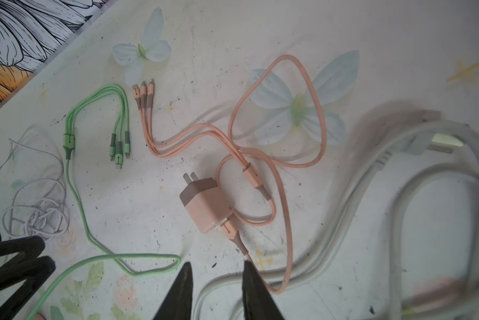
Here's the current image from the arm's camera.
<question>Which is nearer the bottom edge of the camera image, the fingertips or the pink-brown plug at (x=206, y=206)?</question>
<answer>the fingertips</answer>
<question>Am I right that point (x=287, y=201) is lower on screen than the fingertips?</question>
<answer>no</answer>
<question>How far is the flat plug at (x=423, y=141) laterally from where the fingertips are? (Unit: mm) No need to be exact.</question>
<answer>150 right</answer>
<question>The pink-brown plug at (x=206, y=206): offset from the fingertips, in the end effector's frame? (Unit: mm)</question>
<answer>12 left / 22 down / 77 forward</answer>
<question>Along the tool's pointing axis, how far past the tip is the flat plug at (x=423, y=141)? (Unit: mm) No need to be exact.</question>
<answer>64</answer>
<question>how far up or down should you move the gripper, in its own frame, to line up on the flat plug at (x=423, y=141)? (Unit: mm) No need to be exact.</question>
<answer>45 up</answer>
